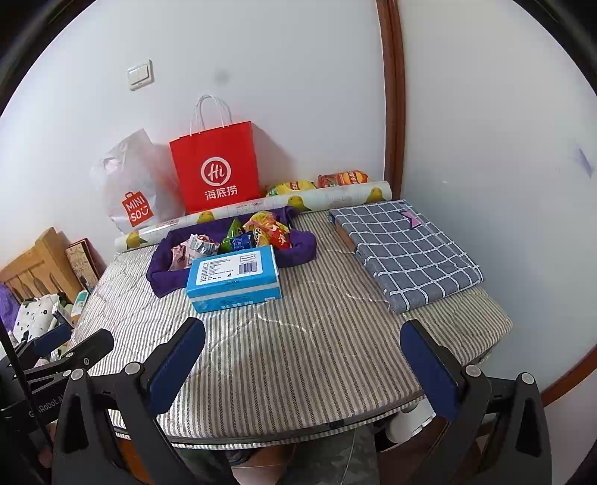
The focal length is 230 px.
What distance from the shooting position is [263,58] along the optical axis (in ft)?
1.586

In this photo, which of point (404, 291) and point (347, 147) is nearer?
point (404, 291)

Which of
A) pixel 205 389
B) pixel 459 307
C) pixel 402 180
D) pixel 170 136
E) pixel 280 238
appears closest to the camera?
pixel 205 389

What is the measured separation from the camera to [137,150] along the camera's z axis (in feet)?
1.466

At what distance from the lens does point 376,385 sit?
0.247m

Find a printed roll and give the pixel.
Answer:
[261, 205]

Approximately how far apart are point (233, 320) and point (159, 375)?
29.8 centimetres

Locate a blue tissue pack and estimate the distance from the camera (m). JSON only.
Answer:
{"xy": [234, 278], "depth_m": 0.349}

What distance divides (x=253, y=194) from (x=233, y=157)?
0.124m

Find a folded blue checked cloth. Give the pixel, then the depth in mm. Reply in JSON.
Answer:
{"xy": [406, 254], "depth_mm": 423}

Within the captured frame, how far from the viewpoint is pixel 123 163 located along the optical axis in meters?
0.435

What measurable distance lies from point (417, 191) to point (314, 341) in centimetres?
61.6

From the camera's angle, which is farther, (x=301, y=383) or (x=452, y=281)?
(x=452, y=281)

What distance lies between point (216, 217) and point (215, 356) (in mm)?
392

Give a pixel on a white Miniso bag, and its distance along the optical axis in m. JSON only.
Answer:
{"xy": [130, 183], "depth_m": 0.481}

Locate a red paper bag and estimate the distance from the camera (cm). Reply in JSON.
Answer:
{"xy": [216, 168], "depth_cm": 56.1}

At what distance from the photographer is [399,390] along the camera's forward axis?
236 mm

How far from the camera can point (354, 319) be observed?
33.7cm

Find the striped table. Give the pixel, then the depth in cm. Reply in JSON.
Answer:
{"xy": [298, 335], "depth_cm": 32.3}

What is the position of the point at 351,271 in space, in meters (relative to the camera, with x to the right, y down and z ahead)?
(0.092, 0.032, 0.432)

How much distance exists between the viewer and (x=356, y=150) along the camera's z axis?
0.725 meters

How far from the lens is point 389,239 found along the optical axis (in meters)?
0.463

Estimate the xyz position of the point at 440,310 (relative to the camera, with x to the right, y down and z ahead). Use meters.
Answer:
(0.228, 0.093, 0.326)
